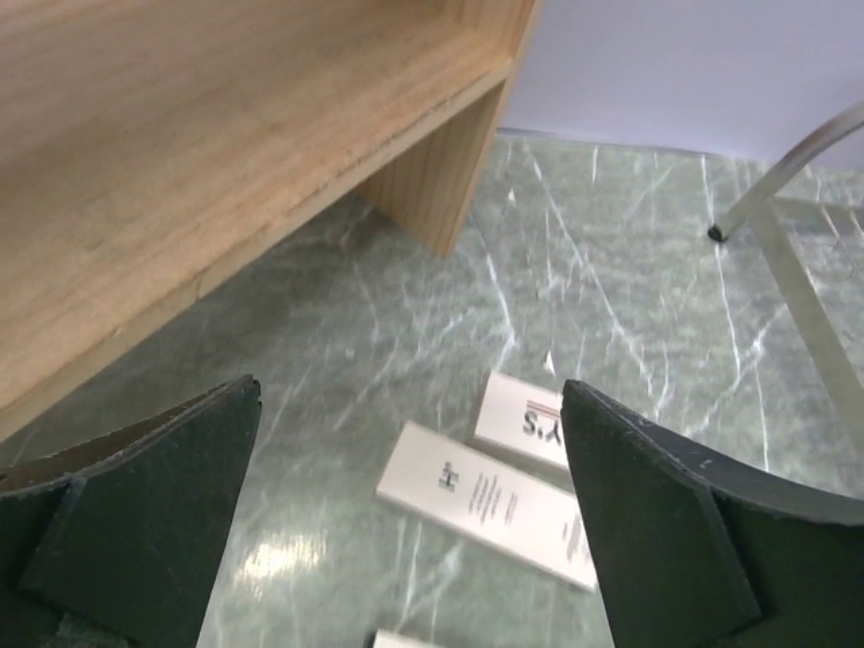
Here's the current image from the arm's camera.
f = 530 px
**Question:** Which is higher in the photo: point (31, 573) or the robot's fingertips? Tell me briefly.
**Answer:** In the photo, the robot's fingertips appear higher than point (31, 573).

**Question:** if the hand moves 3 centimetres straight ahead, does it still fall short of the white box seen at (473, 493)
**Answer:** yes

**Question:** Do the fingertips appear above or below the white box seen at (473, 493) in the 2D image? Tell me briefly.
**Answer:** In the 2D image, the fingertips are above the white box seen at (473, 493).

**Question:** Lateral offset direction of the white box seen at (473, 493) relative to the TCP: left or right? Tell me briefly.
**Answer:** The lateral correction needed for the white box seen at (473, 493) is to the right.

